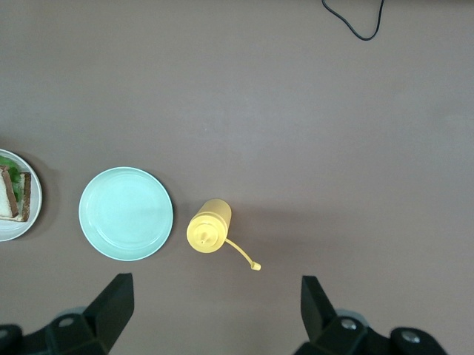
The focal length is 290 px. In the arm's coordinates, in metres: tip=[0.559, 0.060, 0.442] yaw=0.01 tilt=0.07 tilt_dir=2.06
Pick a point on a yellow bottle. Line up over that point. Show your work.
Yellow bottle: pixel (208, 228)
Going straight down, the gripper lands at: (238, 195)
Gap right in the picture ≈ -0.042 m
Gap up in the picture ≈ -0.032 m
Picture right, in the arm's axes = (cos(yaw), sin(yaw)) = (cos(0.01), sin(0.01)) = (1.000, 0.010)
Picture up, in the arm's axes = (-sin(yaw), cos(yaw)) = (-0.010, 1.000)
Move = gap right × picture right + gap up × picture up = -0.042 × (1.000, 0.010) + (-0.032) × (-0.010, 1.000) = (-0.042, -0.032) m
Goal = tip + move = (0.559, 0.060) + (-0.042, -0.032) = (0.517, 0.028) m
Distance to move = √((-0.042)² + (-0.032)²) = 0.053 m
Lined up before the move (within 0.02 m)? 0.053 ≥ 0.02, so no
